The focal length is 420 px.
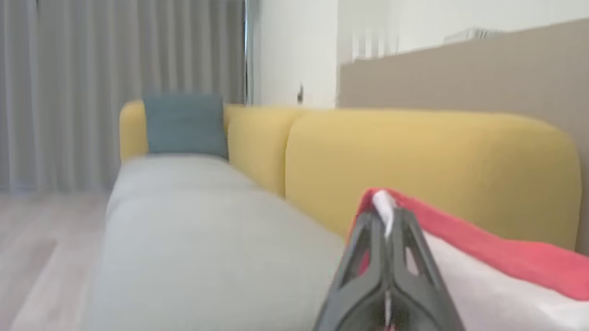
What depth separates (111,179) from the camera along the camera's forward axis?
11.960 ft

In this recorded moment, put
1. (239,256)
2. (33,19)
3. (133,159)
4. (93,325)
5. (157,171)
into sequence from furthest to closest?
(33,19) > (133,159) > (157,171) > (239,256) > (93,325)

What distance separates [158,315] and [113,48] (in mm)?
3309

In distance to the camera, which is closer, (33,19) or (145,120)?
(145,120)

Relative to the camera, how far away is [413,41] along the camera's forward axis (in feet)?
6.156

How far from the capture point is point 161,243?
102.2cm

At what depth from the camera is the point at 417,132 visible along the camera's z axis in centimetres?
89.3

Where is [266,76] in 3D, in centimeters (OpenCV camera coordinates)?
(-19.1, -64.8, 323.3)

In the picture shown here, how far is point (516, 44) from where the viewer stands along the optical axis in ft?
3.187

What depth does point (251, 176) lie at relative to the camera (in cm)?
224.1

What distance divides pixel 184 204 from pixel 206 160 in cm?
124.4

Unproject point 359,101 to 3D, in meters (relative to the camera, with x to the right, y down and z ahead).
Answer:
(0.278, -0.275, 1.821)

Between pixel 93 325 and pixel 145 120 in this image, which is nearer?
pixel 93 325

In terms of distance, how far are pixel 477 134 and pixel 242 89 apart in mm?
3323

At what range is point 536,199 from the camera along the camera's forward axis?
0.713 meters

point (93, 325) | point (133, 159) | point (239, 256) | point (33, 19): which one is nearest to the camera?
point (93, 325)

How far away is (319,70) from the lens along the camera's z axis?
7.335ft

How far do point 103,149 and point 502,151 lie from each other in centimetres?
345.1

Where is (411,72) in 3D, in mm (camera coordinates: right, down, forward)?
(400, -324, 1431)

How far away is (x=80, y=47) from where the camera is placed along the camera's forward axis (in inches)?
138.23

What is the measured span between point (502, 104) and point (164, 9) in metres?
3.241

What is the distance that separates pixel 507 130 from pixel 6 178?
11.988 feet

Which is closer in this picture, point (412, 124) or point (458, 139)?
point (458, 139)
